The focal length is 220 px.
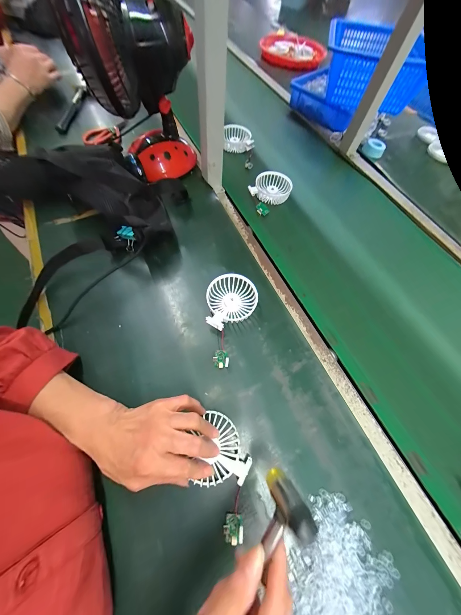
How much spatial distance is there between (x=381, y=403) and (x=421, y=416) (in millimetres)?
97

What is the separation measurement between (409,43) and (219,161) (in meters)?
0.452

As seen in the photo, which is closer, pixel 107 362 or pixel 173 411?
pixel 173 411

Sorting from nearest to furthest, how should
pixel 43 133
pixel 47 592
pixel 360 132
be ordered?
1. pixel 47 592
2. pixel 360 132
3. pixel 43 133

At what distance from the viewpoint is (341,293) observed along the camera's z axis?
721 mm

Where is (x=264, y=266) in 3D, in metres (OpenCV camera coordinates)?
(0.071, -0.085, 0.447)

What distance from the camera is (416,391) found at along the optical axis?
0.652 meters

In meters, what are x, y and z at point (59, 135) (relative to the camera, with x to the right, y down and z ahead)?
(-0.517, -0.520, 0.651)

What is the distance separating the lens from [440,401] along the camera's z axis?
62.1cm

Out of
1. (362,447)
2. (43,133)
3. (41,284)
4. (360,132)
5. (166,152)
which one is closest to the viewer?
(362,447)

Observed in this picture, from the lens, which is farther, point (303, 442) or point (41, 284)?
point (41, 284)

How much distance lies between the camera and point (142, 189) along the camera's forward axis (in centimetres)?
37.9

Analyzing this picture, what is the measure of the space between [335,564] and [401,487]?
13.5cm

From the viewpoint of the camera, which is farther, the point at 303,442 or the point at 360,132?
the point at 360,132

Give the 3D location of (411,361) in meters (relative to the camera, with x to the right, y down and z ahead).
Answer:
(0.565, 0.168, 0.671)

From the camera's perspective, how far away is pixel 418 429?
63.5 centimetres

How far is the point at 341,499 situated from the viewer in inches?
11.36

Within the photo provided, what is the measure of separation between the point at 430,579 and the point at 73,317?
0.628 m

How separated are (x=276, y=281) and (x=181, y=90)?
443mm

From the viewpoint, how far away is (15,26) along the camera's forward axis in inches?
35.67

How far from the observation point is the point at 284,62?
84.9 centimetres

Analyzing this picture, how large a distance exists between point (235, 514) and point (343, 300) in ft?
2.151

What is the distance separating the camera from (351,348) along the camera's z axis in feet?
2.440
